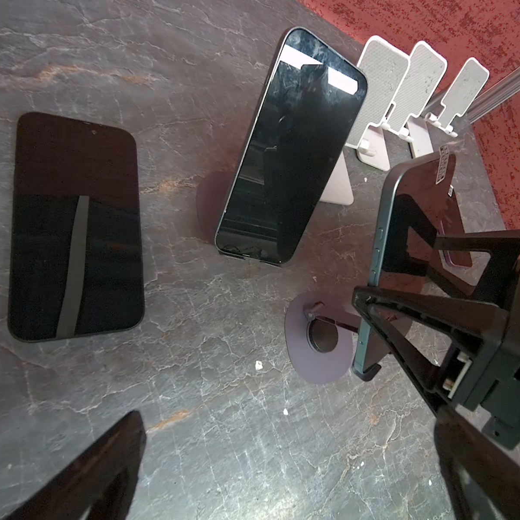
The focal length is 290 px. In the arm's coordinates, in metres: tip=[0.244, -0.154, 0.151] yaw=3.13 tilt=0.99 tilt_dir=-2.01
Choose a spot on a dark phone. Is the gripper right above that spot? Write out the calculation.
Dark phone: at (74, 251)
Going straight down, the gripper lands at: (176, 409)
Error right in the picture: about -0.081 m
Error up in the picture: about 0.090 m
Picture right, in the arm's axes = (cos(yaw), sin(yaw)) = (cos(3.13), sin(3.13)) = (-1.000, 0.012)
Picture up, in the arm's axes = (-sin(yaw), cos(yaw)) = (-0.012, -1.000)
Move = error right * picture right + error up * picture up = -0.081 * (-1.000, 0.012) + 0.090 * (-0.012, -1.000) = (0.080, -0.091) m
New position = tip + move = (0.244, -0.154) + (0.080, -0.091) = (0.324, -0.245) m
Distance to move = sqrt(0.080^2 + (-0.091)^2) = 0.121 m
Lined up (within 0.02 m)? 0.121 >= 0.02, so no
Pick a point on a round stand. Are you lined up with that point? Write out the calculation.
Round stand: at (320, 343)
Going straight down, the gripper lands at: (176, 409)
Error right in the picture: about 0.124 m
Error up in the picture: about 0.049 m
Picture right, in the arm's axes = (cos(yaw), sin(yaw)) = (cos(3.13), sin(3.13)) = (-1.000, 0.012)
Picture up, in the arm's axes = (-sin(yaw), cos(yaw)) = (-0.012, -1.000)
Move = error right * picture right + error up * picture up = 0.124 * (-1.000, 0.012) + 0.049 * (-0.012, -1.000) = (-0.125, -0.048) m
New position = tip + move = (0.244, -0.154) + (-0.125, -0.048) = (0.119, -0.202) m
Distance to move = sqrt((-0.125)^2 + (-0.048)^2) = 0.134 m
Lined up (within 0.02 m)? 0.134 >= 0.02, so no
